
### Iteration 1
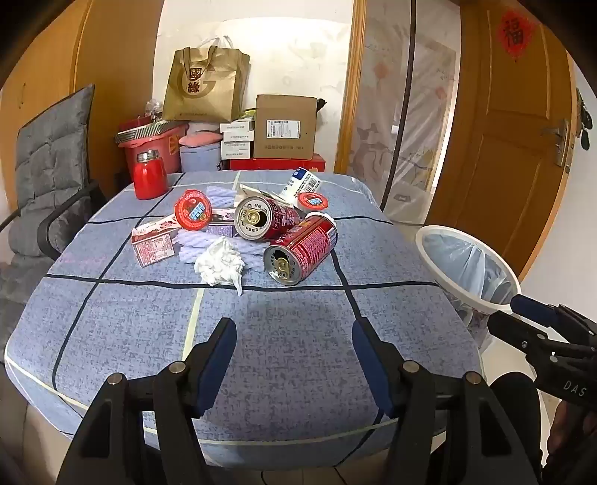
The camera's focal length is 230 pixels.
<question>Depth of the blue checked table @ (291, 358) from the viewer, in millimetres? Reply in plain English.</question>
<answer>From the viewpoint of this photo, the blue checked table @ (291, 358) is 176 millimetres away.</answer>

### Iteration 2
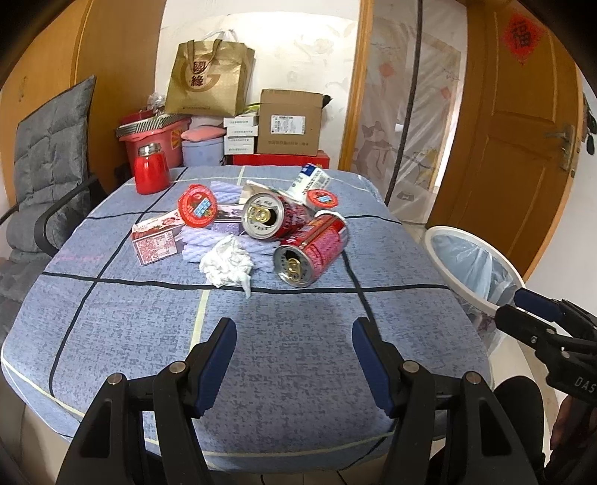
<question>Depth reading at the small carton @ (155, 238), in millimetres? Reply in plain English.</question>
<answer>Looking through the camera, the small carton @ (155, 238) is about 228 millimetres away.</answer>
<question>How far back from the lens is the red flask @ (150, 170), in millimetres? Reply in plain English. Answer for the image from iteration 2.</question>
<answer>The estimated depth of the red flask @ (150, 170) from the camera is 379 millimetres.</answer>

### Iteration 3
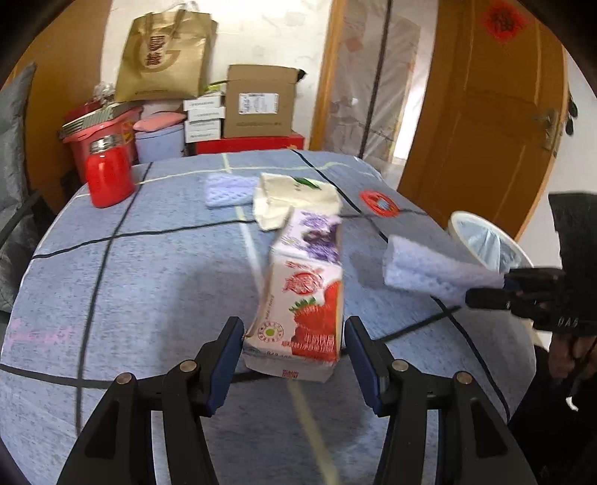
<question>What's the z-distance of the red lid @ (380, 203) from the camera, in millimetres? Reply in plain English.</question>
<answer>Relative to the camera, the red lid @ (380, 203) sits at a depth of 234 millimetres.</answer>
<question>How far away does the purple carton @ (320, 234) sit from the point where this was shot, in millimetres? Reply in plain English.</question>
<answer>The scene depth at the purple carton @ (320, 234) is 187 millimetres.</answer>
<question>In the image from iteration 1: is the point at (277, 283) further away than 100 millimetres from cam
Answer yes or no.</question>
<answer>yes</answer>
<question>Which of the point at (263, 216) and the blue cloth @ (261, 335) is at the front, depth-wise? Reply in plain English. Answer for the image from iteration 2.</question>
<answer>Measured from the camera, the closer of the point at (263, 216) and the blue cloth @ (261, 335) is the blue cloth @ (261, 335).</answer>
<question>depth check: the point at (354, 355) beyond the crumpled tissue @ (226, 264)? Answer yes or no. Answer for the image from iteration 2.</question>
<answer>no</answer>
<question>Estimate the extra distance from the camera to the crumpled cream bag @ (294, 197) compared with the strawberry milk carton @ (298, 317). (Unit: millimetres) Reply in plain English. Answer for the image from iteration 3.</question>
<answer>From the camera, the crumpled cream bag @ (294, 197) is more distant than the strawberry milk carton @ (298, 317) by 123 millimetres.</answer>
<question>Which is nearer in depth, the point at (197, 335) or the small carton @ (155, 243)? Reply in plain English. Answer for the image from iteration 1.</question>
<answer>Between the small carton @ (155, 243) and the point at (197, 335), the nearer to the camera turns out to be the point at (197, 335).</answer>
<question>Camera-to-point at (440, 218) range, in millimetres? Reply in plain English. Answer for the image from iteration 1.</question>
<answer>The estimated depth of the point at (440, 218) from the camera is 1332 millimetres.</answer>
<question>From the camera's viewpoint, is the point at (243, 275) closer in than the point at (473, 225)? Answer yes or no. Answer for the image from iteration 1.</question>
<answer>yes</answer>
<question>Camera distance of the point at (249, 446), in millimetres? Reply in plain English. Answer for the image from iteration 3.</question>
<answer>The depth of the point at (249, 446) is 93 millimetres.</answer>
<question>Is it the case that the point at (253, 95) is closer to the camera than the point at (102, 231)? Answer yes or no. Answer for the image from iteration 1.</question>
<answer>no</answer>
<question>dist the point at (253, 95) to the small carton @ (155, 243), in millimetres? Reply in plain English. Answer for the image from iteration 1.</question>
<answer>A string stretched from the point at (253, 95) to the small carton @ (155, 243) would measure 933 millimetres.</answer>
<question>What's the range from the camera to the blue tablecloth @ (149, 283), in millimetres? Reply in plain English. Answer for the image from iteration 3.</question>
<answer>Looking through the camera, the blue tablecloth @ (149, 283) is about 167 millimetres away.</answer>
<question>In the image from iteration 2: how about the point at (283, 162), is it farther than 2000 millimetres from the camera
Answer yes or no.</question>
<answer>no</answer>
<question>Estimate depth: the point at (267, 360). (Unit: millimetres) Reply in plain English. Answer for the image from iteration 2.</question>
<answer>Along the camera's viewing axis, the point at (267, 360) is 165 millimetres out.</answer>
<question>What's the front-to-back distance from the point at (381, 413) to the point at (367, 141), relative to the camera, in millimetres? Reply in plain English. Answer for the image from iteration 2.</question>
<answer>Subtracting the depth of the point at (381, 413) from that of the point at (367, 141) gives 1074 millimetres.</answer>
